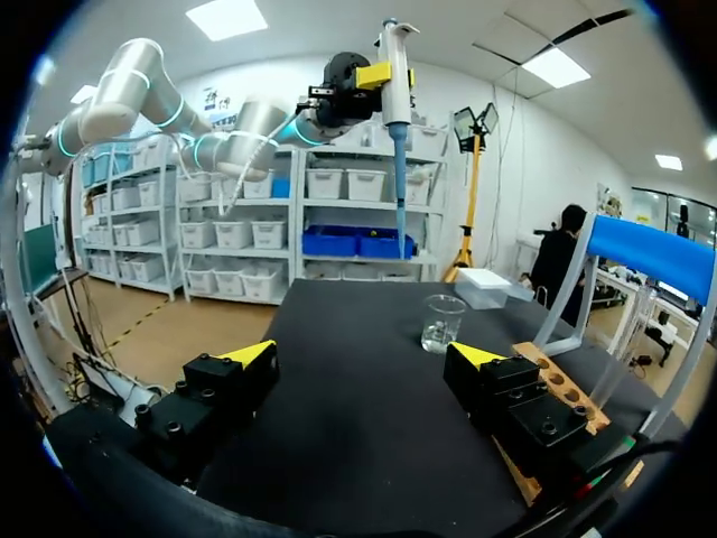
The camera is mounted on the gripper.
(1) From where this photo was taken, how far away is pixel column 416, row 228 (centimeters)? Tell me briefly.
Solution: Depth: 232 cm.
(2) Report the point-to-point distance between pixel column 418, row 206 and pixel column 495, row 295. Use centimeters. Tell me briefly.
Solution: Roughly 135 cm in a straight line.
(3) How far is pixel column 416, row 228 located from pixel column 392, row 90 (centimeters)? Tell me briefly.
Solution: Around 220 cm.
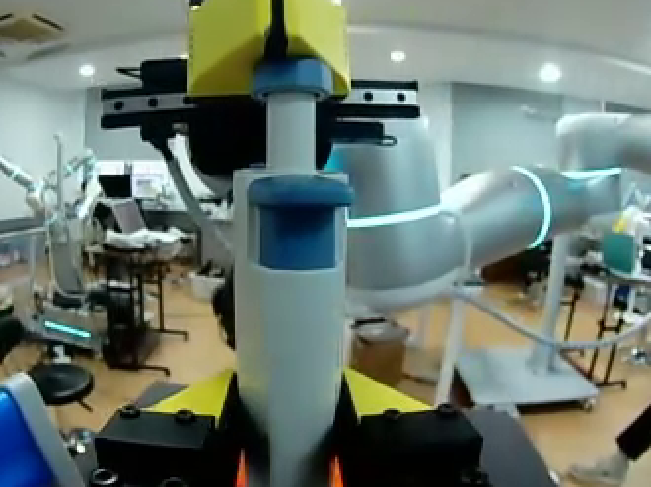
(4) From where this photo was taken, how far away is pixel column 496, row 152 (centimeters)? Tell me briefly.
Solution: Depth: 516 cm.
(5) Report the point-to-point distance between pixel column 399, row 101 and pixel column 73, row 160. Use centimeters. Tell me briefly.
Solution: Roughly 354 cm in a straight line.
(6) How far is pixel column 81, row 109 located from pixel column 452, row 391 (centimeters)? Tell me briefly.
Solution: Around 637 cm.
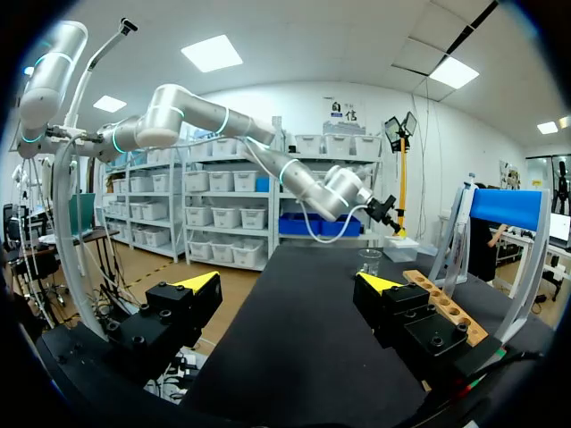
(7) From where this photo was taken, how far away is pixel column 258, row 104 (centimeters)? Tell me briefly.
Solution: Depth: 238 cm.
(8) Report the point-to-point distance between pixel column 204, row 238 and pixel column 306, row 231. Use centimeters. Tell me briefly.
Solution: Roughly 143 cm in a straight line.
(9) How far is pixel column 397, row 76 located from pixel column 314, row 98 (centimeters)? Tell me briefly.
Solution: Around 127 cm.
